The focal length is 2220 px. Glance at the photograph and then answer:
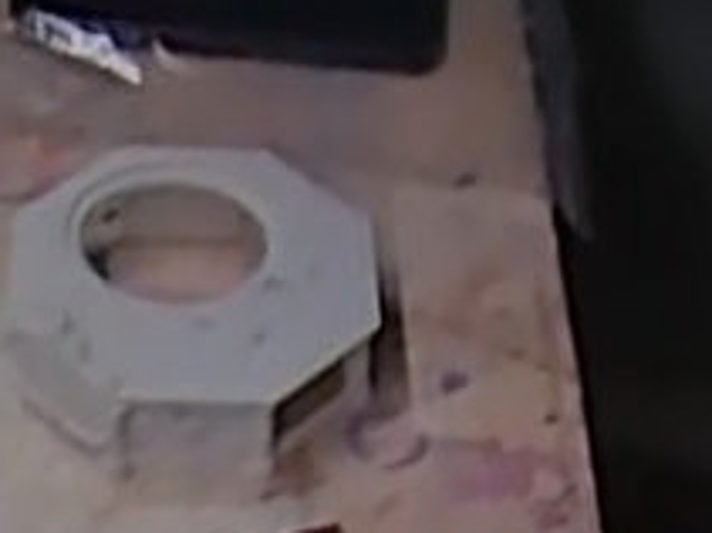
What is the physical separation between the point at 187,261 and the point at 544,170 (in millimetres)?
150

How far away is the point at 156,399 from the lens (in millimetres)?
692

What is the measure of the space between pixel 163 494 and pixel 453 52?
272mm

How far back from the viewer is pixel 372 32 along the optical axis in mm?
899

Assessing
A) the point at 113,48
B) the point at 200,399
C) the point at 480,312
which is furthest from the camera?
the point at 113,48

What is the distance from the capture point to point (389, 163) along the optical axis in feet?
2.781

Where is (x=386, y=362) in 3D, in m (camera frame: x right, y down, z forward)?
(0.010, 0.033, 0.754)

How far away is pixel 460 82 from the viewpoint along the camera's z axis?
890 millimetres

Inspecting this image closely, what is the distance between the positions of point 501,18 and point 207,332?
0.867 ft

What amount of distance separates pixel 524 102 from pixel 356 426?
0.655 ft

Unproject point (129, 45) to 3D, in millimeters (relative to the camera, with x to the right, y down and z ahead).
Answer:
(-89, -88, 876)

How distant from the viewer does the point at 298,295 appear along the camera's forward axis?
0.731 meters

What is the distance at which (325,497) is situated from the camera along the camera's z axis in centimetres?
70.5

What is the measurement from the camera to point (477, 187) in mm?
842

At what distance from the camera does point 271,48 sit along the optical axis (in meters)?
0.877

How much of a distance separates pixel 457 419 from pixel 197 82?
19.5cm

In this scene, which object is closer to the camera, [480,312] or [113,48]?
[480,312]

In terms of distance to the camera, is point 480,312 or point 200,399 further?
point 480,312

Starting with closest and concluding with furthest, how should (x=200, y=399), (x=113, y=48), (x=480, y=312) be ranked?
1. (x=200, y=399)
2. (x=480, y=312)
3. (x=113, y=48)

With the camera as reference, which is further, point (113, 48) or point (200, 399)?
point (113, 48)

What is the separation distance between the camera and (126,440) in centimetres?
69.6

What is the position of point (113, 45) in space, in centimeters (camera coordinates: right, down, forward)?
(-9.6, -8.8, 87.6)

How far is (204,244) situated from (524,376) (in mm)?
124
